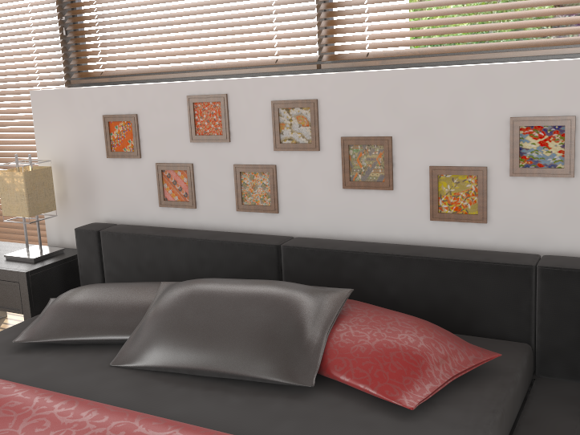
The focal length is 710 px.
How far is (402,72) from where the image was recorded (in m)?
2.57

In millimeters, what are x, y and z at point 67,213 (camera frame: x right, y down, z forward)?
(-1107, -18, 3484)

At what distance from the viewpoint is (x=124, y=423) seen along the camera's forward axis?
1.84 m

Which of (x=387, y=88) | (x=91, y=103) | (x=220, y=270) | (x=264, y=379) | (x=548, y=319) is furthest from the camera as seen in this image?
(x=91, y=103)

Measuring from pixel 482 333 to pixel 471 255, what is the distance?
264 mm

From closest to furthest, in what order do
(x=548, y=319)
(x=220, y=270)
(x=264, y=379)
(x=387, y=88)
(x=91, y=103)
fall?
(x=264, y=379) < (x=548, y=319) < (x=387, y=88) < (x=220, y=270) < (x=91, y=103)

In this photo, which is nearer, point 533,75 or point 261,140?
point 533,75

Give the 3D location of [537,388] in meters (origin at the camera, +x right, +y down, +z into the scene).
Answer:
(0.78, 0.54, 2.32)

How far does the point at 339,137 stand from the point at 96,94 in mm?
1225

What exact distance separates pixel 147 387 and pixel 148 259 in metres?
0.99

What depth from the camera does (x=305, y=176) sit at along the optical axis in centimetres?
284

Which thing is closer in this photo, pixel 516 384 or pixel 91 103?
pixel 516 384

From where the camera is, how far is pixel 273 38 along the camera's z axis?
10.1ft

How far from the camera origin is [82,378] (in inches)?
87.5

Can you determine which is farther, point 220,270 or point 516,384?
point 220,270

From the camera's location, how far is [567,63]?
2.33 m

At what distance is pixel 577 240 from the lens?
2429 millimetres

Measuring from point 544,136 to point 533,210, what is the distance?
26cm

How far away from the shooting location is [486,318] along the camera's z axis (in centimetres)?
243

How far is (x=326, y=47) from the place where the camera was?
299 cm

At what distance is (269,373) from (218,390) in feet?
0.53

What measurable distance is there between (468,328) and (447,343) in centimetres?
38

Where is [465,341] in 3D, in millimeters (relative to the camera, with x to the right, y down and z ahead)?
(527, 372, 2186)
